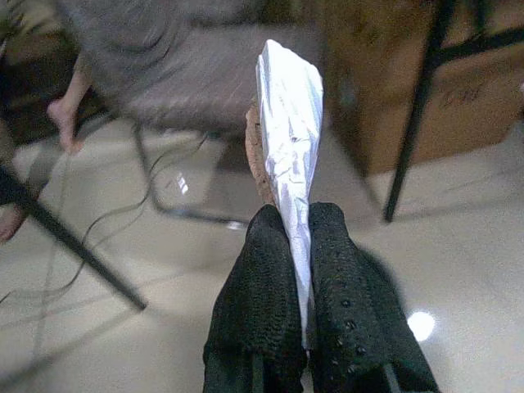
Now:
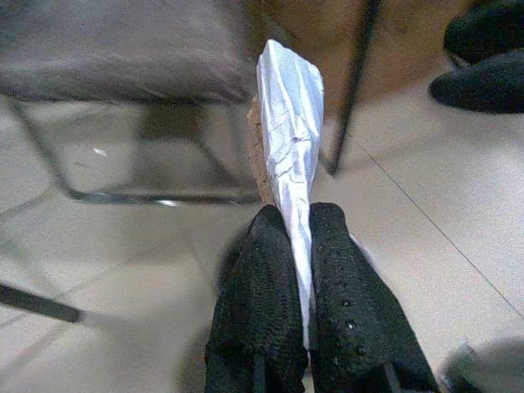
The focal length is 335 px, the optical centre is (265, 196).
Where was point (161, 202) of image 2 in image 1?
[228, 223]
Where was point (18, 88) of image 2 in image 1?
[142, 117]
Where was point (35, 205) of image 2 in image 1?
[130, 211]
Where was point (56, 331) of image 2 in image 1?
[126, 314]
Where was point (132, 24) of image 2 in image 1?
[229, 78]
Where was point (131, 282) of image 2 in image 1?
[191, 286]
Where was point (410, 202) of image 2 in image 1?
[464, 258]
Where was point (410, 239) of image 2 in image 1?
[459, 294]
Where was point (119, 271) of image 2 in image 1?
[183, 275]
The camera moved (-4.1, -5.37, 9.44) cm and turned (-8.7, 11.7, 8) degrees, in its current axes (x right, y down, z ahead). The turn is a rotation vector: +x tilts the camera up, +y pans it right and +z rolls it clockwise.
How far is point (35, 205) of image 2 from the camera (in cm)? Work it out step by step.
In image 1: (130, 211)
Lens distortion: small
Without the rotation = (130, 211) rotated by (8.7, -11.7, -8) degrees = (42, 185)
Parallax in y = 185 - 205 = -20 px
Pixels from centre = 185 - 196 = -11 px
Depth = (focal length * move down - pixels from centre * move ahead) / parallax = (335 * (-5.37) - (-11) * 9.44) / (-20) = (-1798.95 - (-103.84)) / (-20) = -1695.11 / (-20) = 84.8 cm
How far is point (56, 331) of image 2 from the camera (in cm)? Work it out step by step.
In image 1: (126, 314)
Lens distortion: small
Without the rotation = (126, 314) rotated by (8.7, -11.7, -8) degrees = (63, 293)
Parallax in y = 293 - 331 = -38 px
Pixels from centre = 293 - 196 = 97 px
Depth = (focal length * move down - pixels from centre * move ahead) / parallax = (335 * (-5.37) - 97 * 9.44) / (-38) = (-1798.95 - 915.68) / (-38) = -2714.63 / (-38) = 71.4 cm
